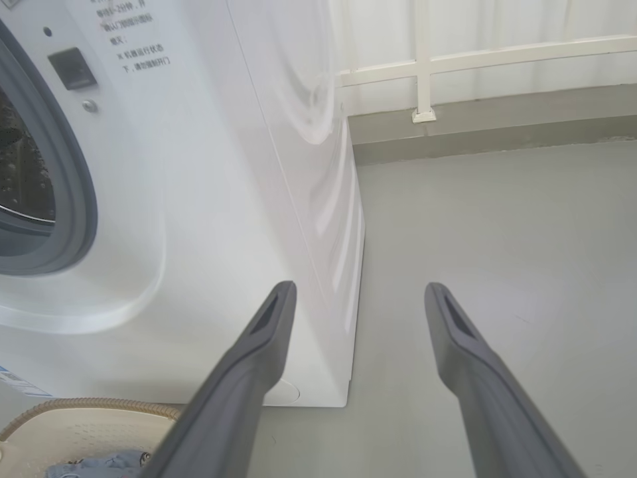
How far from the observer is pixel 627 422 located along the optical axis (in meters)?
0.349

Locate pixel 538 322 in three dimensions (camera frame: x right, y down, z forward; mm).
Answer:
(359, 136, 490)

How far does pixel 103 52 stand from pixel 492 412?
0.242m

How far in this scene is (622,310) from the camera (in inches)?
18.40

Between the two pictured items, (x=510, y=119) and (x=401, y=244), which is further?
(x=510, y=119)

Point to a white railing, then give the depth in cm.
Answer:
(523, 54), 91.1 cm

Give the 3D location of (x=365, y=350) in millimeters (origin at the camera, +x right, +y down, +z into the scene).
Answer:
(78, 188, 529)

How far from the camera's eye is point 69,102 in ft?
0.770

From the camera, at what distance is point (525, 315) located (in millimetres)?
508

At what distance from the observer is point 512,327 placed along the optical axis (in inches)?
19.52

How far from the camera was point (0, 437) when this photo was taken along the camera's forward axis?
0.399 meters

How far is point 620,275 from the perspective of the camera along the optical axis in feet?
1.700

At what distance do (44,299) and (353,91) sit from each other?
1025 millimetres

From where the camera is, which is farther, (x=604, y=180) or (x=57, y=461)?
(x=604, y=180)

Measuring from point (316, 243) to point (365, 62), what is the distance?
90.7cm

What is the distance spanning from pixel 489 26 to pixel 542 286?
0.807 metres

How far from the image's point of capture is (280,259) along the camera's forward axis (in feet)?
0.886

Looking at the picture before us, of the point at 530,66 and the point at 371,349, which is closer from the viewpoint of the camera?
the point at 371,349
